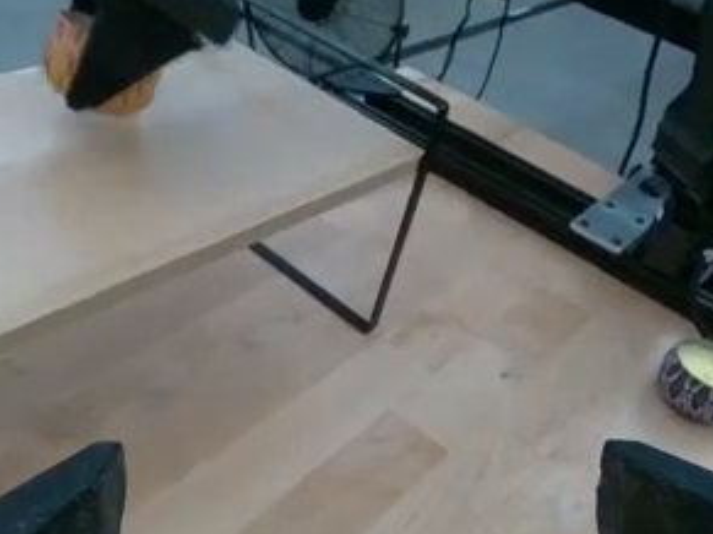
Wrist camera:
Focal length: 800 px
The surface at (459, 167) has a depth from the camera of 792 mm.
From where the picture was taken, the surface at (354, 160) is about 472 mm away.
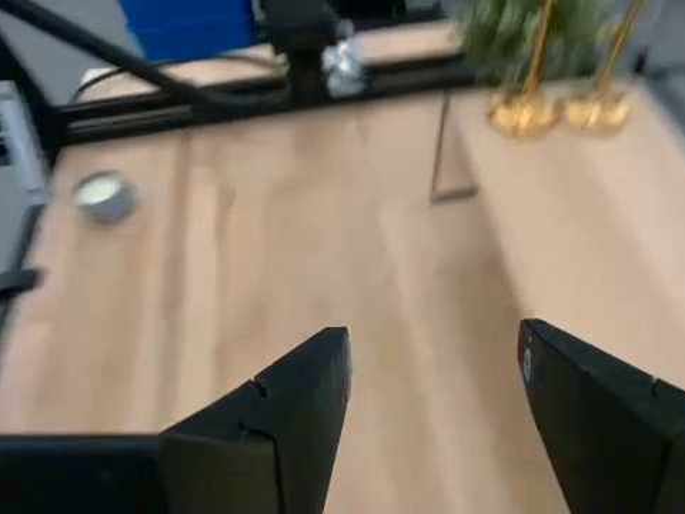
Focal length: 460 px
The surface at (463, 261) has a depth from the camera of 521 mm.
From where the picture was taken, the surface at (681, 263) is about 322 mm away.
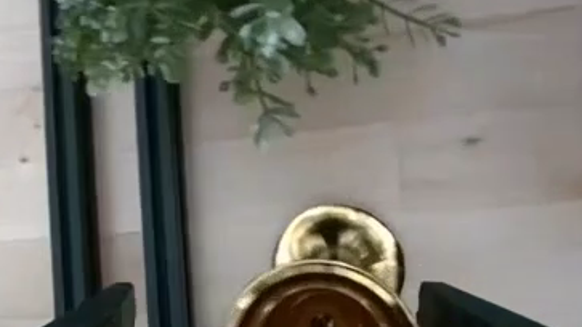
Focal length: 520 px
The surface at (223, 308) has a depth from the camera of 281 mm.
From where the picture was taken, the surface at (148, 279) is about 271 mm away.
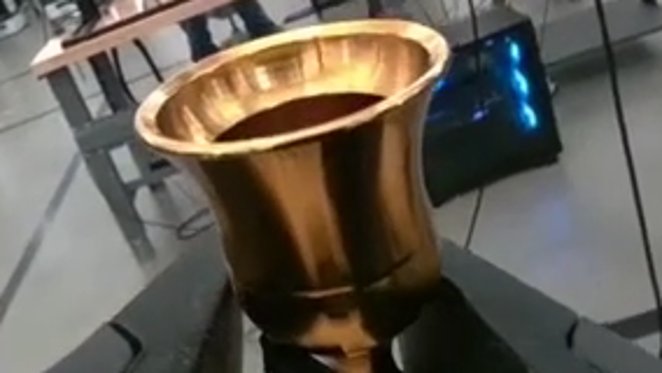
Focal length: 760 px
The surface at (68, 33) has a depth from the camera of 2494 mm.
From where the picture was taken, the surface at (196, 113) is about 89 mm away.
